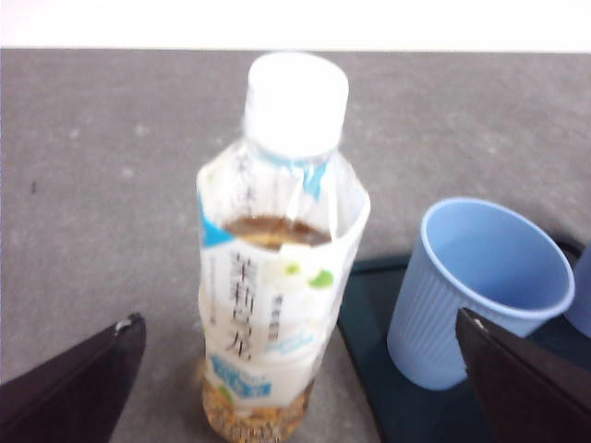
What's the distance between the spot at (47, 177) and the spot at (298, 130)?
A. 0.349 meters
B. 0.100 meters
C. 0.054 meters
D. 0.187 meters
A
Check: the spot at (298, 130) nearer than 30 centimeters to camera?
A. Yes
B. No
A
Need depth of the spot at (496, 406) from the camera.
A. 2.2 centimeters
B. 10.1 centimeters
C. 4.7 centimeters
B
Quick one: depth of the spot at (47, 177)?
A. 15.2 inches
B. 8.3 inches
A
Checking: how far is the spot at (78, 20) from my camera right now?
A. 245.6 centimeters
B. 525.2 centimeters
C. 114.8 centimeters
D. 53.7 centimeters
D
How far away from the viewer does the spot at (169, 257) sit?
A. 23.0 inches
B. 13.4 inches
B
